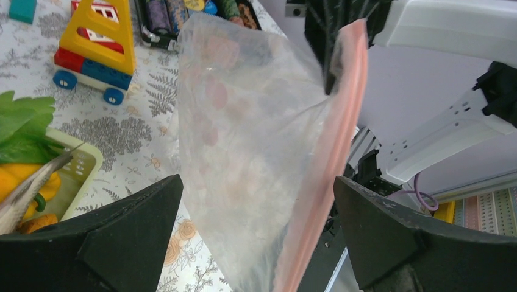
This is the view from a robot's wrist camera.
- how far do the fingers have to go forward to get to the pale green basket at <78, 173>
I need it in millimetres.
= 104
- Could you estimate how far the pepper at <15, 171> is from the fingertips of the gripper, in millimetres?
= 256
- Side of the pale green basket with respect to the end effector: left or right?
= left
